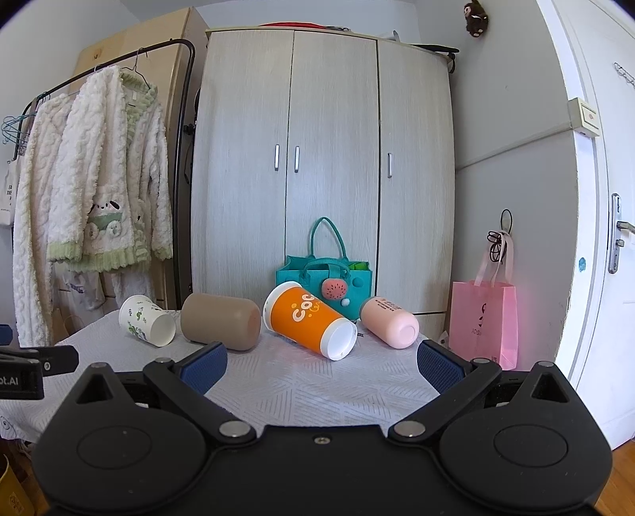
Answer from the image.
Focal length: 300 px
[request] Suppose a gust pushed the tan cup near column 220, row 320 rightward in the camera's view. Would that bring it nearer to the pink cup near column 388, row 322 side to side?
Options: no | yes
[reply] yes
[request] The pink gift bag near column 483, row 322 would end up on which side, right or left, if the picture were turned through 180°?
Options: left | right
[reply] left
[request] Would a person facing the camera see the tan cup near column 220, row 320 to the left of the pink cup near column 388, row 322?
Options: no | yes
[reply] no
